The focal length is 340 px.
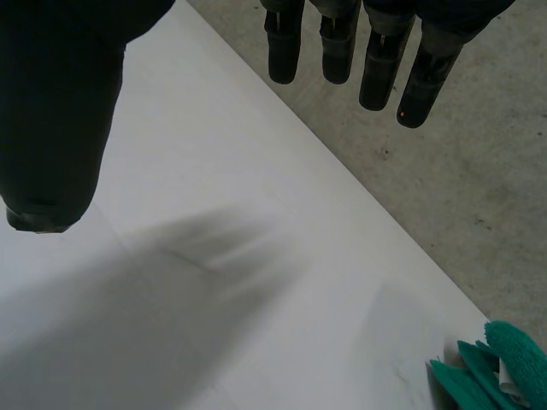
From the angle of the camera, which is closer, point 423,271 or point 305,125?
point 423,271

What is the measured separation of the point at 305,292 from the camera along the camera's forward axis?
0.289 m

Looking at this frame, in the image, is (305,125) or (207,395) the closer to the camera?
(207,395)

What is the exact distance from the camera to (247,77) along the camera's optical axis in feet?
2.190

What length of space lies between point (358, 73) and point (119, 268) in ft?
1.940

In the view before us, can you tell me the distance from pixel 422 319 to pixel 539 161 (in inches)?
13.55

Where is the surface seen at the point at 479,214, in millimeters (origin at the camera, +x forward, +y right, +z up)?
(581, 364, -22)

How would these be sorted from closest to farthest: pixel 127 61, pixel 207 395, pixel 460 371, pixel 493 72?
pixel 207 395, pixel 460 371, pixel 127 61, pixel 493 72

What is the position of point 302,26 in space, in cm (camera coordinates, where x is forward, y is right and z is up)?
(68.1, 6.6, 35.8)

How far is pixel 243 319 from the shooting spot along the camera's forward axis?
225 mm

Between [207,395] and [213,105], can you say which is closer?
[207,395]

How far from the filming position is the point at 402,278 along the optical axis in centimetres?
45.7

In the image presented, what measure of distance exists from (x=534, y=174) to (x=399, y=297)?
0.339 m

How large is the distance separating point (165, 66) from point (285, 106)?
0.330 meters

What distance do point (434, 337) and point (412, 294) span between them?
0.208 feet

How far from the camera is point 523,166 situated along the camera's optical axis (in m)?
0.541

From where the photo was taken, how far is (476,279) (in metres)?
0.598

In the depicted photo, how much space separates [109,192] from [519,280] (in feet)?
2.120

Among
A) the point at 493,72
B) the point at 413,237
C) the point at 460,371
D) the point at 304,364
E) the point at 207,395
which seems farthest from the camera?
the point at 413,237

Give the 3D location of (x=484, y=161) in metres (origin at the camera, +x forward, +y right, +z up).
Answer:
(0.566, 0.362, 0.070)

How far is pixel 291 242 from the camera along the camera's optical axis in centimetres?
33.2

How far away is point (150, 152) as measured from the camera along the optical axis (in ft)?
0.940

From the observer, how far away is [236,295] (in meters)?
0.236
